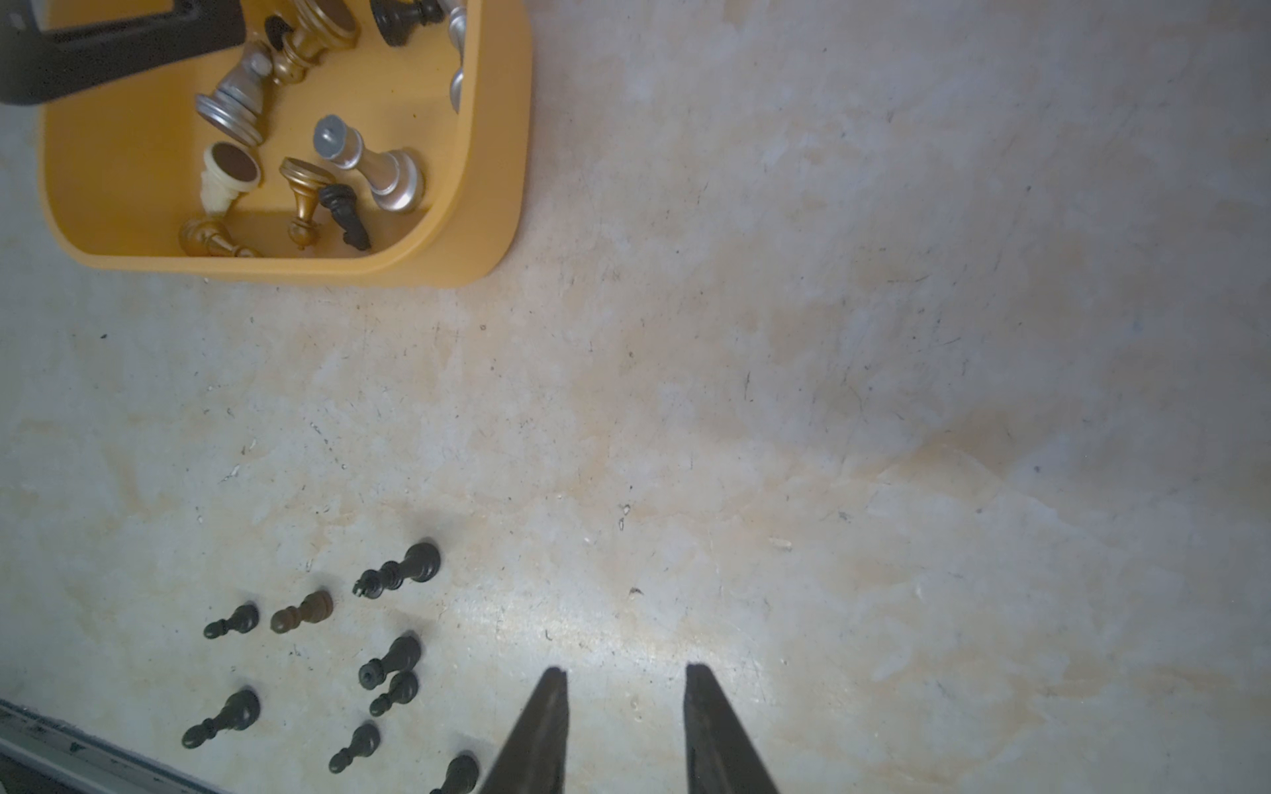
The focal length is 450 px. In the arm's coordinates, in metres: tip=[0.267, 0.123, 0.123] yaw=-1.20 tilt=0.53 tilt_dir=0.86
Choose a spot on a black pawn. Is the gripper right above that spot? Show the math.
Black pawn: at (364, 742)
Going straight down, the gripper lands at: (697, 534)
Gap right in the picture: about -0.179 m
Gap up in the picture: about -0.116 m
Picture right, in the arm's axes = (cos(yaw), sin(yaw)) = (cos(-1.20), sin(-1.20)) = (0.362, -0.932)
Picture up, in the arm's axes = (-sin(yaw), cos(yaw)) = (0.932, 0.362)
Move = gap right * picture right + gap up * picture up = -0.179 * (0.362, -0.932) + (-0.116) * (0.932, 0.362) = (-0.173, 0.125) m
New position = tip + move = (0.267, 0.123) + (-0.173, 0.125) = (0.094, 0.248) m
Distance to move = sqrt((-0.173)^2 + 0.125^2) = 0.213 m
Lined up (within 0.02 m)? 0.213 >= 0.02, so no
